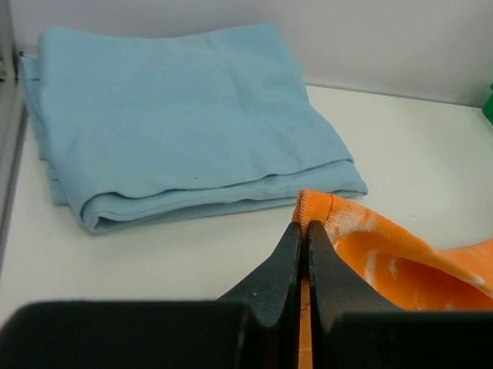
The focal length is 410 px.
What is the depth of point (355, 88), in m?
0.75
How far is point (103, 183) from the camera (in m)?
0.35
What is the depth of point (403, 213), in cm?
53.4
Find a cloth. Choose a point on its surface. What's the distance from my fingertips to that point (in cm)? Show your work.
Where the fingertips would meet: pixel (302, 231), depth: about 14.9 cm
Cloth: pixel (157, 130), depth: about 43.7 cm
Forward = object depth - fingertip depth = 43.7 - 14.9 = 28.8 cm
Right of the fingertips: about -15.7 cm
Down from the fingertips: about -7.1 cm
Straight-line distance = sqrt(forward^2 + right^2 + down^2) = sqrt(28.8^2 + (-15.7)^2 + (-7.1)^2) = 33.6 cm
